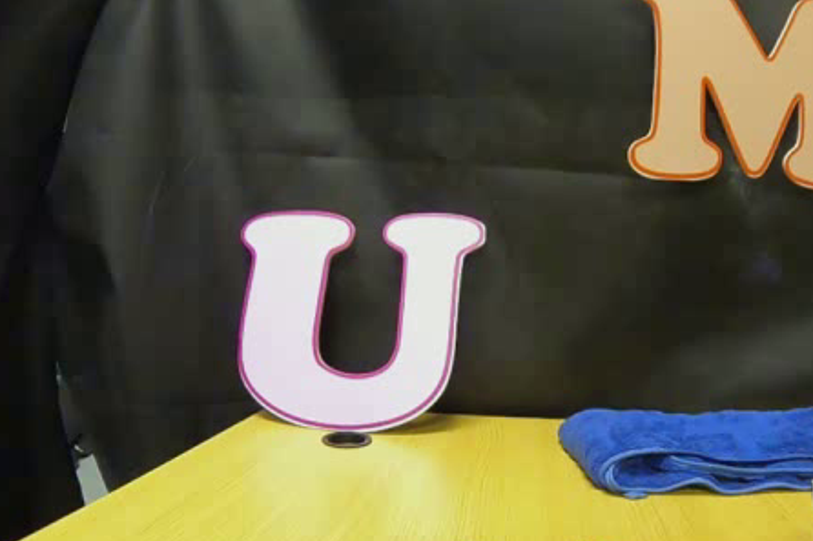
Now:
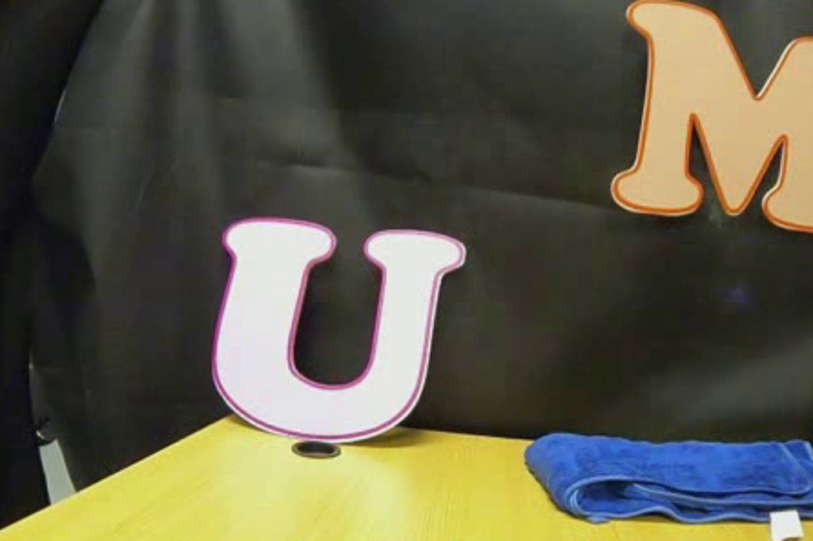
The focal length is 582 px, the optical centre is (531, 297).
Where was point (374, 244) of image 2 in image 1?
[393, 230]
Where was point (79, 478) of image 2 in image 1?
[110, 480]
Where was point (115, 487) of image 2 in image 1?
[144, 487]
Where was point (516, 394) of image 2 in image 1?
[548, 371]
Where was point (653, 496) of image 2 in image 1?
[691, 468]
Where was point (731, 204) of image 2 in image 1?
[752, 167]
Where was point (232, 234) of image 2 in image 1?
[250, 229]
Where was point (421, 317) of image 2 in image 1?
[446, 300]
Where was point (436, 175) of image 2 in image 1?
[450, 157]
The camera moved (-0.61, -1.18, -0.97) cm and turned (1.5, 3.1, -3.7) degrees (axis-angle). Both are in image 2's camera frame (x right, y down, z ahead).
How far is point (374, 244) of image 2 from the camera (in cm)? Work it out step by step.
In image 1: (393, 230)
Lens distortion: too large to triangulate
Estimated depth: about 63.3 cm
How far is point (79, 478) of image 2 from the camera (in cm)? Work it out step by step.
In image 1: (110, 480)
Lens distortion: too large to triangulate
Estimated depth: about 55.5 cm
